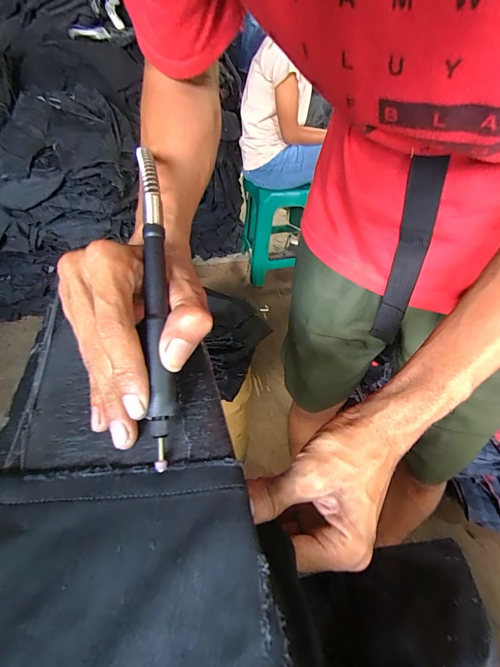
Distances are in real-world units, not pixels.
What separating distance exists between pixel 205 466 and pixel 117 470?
0.048 m

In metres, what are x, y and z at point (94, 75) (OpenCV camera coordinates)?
(-0.609, -1.011, 1.309)

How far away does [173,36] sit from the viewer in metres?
0.270

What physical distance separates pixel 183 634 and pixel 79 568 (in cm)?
5.7

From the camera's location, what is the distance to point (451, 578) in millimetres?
199

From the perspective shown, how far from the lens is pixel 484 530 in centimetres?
95.0

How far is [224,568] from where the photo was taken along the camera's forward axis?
0.503 ft

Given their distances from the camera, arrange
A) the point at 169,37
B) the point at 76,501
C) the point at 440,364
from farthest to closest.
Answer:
the point at 169,37, the point at 440,364, the point at 76,501

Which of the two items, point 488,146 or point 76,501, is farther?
point 488,146

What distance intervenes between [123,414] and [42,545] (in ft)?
0.231

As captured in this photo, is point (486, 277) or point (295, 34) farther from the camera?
point (486, 277)

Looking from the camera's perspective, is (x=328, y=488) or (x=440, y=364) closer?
(x=328, y=488)

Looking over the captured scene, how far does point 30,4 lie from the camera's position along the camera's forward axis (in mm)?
1646

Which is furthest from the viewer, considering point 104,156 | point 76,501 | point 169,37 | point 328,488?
point 104,156

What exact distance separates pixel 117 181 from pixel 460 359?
125.0 centimetres

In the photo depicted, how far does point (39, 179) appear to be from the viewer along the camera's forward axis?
1104mm

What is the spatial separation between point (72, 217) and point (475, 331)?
4.168ft

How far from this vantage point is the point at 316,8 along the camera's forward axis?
187 millimetres

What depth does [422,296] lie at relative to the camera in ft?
1.304

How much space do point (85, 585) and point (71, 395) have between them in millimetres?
114

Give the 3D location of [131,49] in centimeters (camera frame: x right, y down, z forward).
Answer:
(-52.3, -125.7, 148.4)

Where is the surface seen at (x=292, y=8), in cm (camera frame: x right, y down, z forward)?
(2.5, -18.7, 19.3)

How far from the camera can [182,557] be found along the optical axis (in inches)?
6.09
